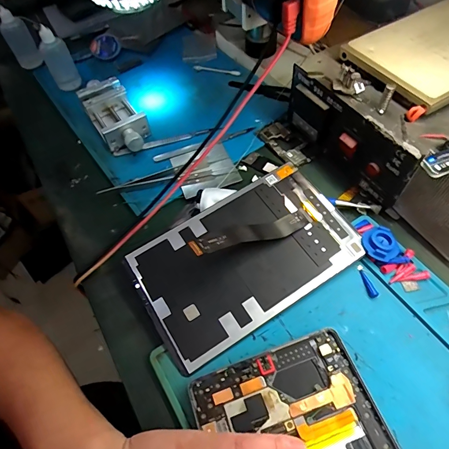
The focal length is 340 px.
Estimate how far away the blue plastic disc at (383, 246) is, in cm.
32.2
